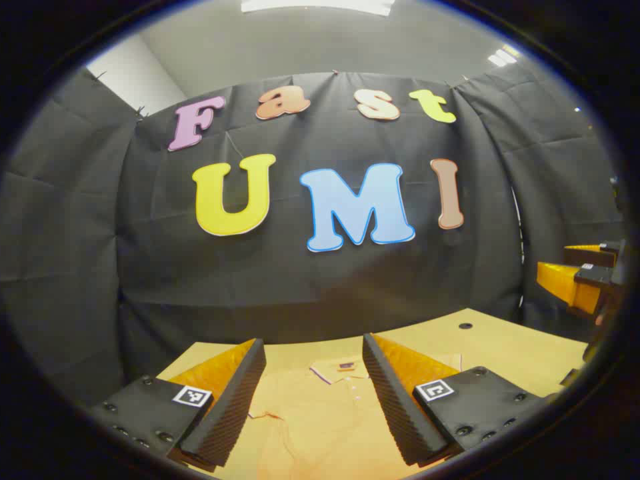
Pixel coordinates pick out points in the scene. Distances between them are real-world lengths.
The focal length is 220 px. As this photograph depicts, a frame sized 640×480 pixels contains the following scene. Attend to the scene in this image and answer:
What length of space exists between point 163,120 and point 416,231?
1226mm

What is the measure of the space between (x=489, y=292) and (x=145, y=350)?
151.6 cm

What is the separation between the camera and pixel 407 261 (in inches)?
25.72

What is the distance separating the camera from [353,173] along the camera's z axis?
2.160 feet

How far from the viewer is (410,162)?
667 mm

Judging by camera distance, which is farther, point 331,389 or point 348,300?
point 348,300

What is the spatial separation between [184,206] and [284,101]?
59.5 centimetres

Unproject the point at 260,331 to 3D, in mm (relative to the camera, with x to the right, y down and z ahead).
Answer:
(-197, 345, 634)

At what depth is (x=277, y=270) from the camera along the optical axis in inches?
25.44

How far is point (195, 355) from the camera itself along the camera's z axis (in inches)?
19.24

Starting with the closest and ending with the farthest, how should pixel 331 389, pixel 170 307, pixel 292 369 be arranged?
pixel 331 389
pixel 292 369
pixel 170 307

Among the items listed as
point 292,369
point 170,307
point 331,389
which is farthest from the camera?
point 170,307

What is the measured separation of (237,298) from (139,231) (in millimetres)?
521

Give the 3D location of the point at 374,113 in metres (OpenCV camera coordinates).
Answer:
(0.214, -0.550, 0.663)

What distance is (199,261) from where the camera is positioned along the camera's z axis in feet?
2.08

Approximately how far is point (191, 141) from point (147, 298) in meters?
0.73

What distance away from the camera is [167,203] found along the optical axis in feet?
2.09

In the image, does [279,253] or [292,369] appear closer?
[292,369]

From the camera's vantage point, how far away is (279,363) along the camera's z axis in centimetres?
48.8

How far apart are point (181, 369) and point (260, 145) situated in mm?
847

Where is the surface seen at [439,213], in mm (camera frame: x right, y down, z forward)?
(417, -108, 656)

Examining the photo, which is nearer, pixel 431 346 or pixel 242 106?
pixel 431 346

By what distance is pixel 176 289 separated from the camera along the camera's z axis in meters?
0.62
